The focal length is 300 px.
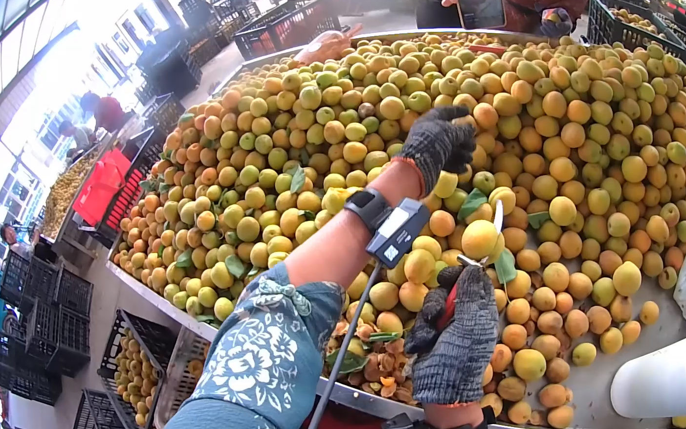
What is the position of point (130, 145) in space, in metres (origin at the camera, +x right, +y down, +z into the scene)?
(-1.037, -0.360, 1.163)

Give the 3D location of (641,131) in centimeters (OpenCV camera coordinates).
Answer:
(52.2, -17.8, 32.5)

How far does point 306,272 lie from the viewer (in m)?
0.292

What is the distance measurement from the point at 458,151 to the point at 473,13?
25.6 centimetres

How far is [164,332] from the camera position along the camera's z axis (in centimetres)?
103.1

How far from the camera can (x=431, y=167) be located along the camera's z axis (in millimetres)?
331

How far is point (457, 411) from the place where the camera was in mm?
199

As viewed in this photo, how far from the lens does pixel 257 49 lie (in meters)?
1.416

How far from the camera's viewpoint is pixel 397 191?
32.7 centimetres

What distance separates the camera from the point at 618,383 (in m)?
0.228

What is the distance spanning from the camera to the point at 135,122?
1984 millimetres

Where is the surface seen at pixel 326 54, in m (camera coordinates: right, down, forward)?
(-0.077, -0.584, 0.986)

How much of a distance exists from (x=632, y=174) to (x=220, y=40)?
171.01 inches

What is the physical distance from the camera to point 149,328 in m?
0.963

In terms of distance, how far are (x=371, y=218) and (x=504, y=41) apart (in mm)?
870

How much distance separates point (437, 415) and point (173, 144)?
0.840 meters
